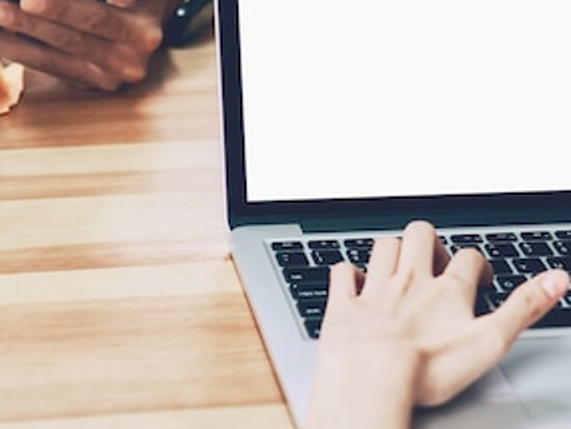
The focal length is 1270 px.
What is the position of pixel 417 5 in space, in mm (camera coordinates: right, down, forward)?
(86, -136, 826)

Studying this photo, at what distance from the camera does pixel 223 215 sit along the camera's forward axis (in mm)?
845

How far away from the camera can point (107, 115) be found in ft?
3.29

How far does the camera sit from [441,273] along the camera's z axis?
0.72 meters

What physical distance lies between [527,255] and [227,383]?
0.21 m

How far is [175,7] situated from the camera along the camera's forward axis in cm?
114

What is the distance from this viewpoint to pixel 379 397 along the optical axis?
593 millimetres

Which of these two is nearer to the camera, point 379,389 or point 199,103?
point 379,389

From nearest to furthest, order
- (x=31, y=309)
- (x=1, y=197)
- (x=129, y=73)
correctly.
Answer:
(x=31, y=309) < (x=1, y=197) < (x=129, y=73)

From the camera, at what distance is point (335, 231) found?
788mm

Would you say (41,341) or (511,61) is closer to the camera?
(41,341)

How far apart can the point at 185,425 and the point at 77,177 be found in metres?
0.31

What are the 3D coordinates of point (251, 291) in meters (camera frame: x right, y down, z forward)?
(-0.02, 0.04, 0.73)

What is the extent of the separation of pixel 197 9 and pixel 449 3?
40 centimetres

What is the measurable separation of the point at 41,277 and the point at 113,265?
0.15ft

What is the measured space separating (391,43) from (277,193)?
0.12 meters

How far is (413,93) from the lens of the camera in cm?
82

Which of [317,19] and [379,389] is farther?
[317,19]

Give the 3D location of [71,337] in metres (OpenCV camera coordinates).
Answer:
(-0.12, 0.07, 0.70)

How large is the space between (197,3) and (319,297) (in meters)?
0.53

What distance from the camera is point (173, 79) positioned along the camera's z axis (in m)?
1.08

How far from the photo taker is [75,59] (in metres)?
1.01

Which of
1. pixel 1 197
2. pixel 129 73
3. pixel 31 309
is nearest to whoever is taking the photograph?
pixel 31 309
